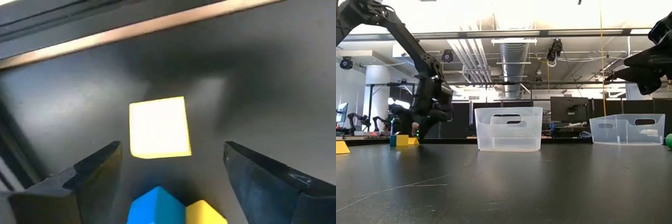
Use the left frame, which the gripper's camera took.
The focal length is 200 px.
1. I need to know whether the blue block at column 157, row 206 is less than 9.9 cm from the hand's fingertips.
yes
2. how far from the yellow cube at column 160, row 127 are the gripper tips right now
0.7 in
